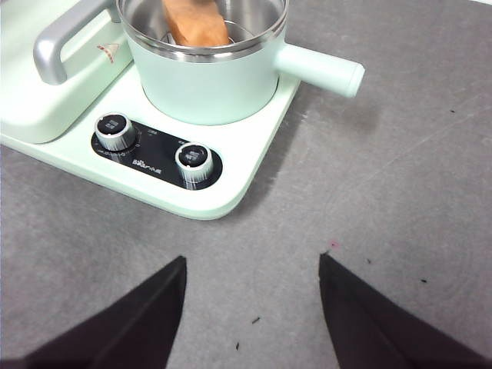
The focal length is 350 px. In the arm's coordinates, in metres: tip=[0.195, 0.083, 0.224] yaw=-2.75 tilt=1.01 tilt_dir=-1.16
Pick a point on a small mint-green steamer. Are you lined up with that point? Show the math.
Small mint-green steamer: pixel (219, 84)
Where the gripper would land if lowered vertically: (258, 367)
Offset right in the picture ≈ -0.033 m
Offset up in the picture ≈ 0.209 m
Picture right, in the arm's axes = (cos(yaw), sin(yaw)) = (cos(-2.75), sin(-2.75)) = (-0.924, -0.382)
Picture up, in the arm's axes = (-sin(yaw), cos(yaw)) = (0.382, -0.924)
Move = offset right × picture right + offset up × picture up = -0.033 × (-0.924, -0.382) + 0.209 × (0.382, -0.924) = (0.110, -0.181) m
Target = tip + move = (0.195, 0.083) + (0.110, -0.181) = (0.305, -0.098) m
Length of the move = √(0.110² + (-0.181)²) = 0.212 m
Lined up (within 0.02 m)? 0.212 ≥ 0.02, so no
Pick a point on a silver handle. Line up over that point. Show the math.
Silver handle: pixel (48, 44)
Where the gripper would land if lowered vertically: (258, 367)
Offset right in the picture ≈ -0.187 m
Offset up in the picture ≈ 0.237 m
Picture right, in the arm's axes = (cos(yaw), sin(yaw)) = (cos(-2.75), sin(-2.75)) = (-0.924, -0.382)
Picture up, in the arm's axes = (-sin(yaw), cos(yaw)) = (0.382, -0.924)
Move = offset right × picture right + offset up × picture up = -0.187 × (-0.924, -0.382) + 0.237 × (0.382, -0.924) = (0.263, -0.148) m
Target = tip + move = (0.195, 0.083) + (0.263, -0.148) = (0.458, -0.065) m
Length of the move = √(0.263² + (-0.148)²) = 0.302 m
Lined up to begin with (within 0.02 m)? 0.302 ≥ 0.02, so no
